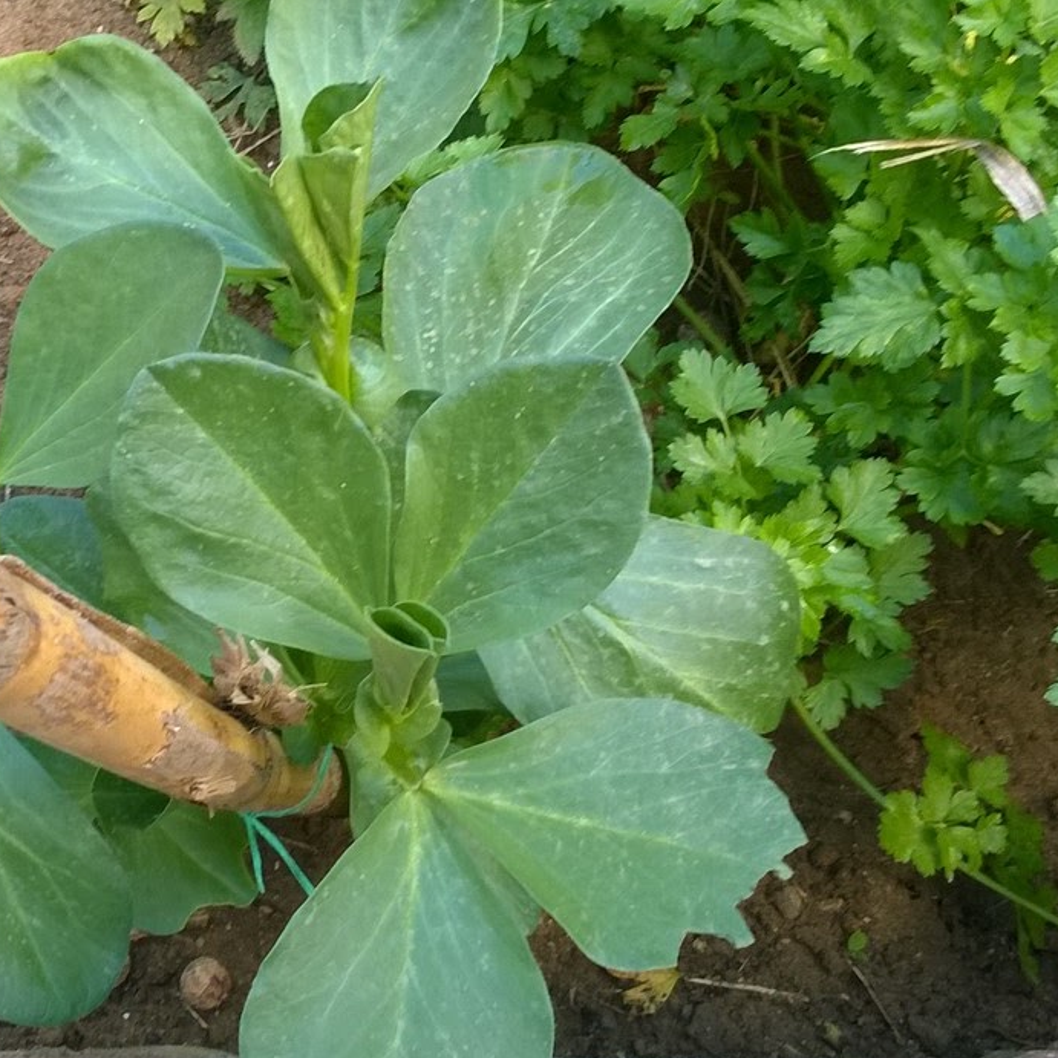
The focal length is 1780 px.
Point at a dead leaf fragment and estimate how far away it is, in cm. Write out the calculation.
Position in the image: (983, 156)
Opposite edges: (821, 150), (1044, 190)
Size in the image = sqrt((1044 - 821)**2 + (190 - 150)**2) = 227 px
Actual size ~ 5.3 cm
Depth = focal length * actual size / size in the image = 1780 * 5.3 / 227 = 41.6 cm
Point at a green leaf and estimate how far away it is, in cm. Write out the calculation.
Position in the image: (623, 821)
Opposite edges: (424, 786), (800, 845)
Size in the image = sqrt((800 - 424)**2 + (845 - 786)**2) = 381 px
Actual size ~ 6.3 cm
Depth = focal length * actual size / size in the image = 1780 * 6.3 / 381 = 29.4 cm
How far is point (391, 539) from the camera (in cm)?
30.0
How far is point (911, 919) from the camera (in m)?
0.452
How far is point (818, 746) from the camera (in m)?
0.471
